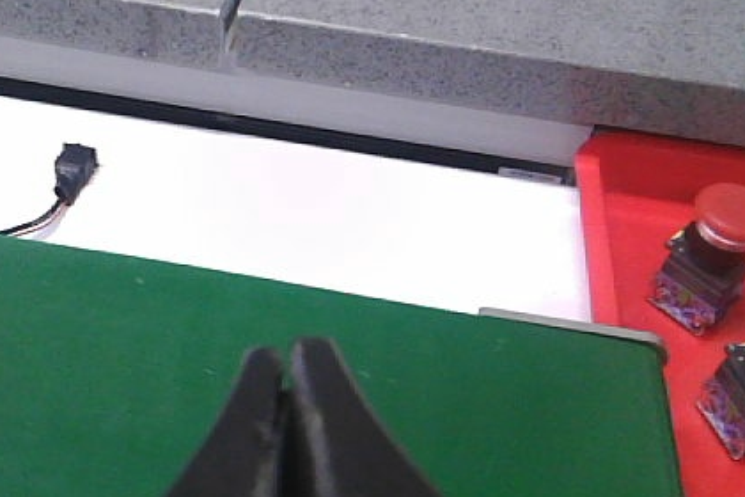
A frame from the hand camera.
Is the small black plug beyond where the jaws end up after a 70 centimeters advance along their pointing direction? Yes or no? no
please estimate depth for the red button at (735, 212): Judging by eye, the red button at (735, 212) is 41.6 centimeters from the camera.
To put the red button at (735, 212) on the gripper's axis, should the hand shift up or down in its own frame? To aim directly at the red button at (735, 212), the end effector must shift, in its own frame, down.
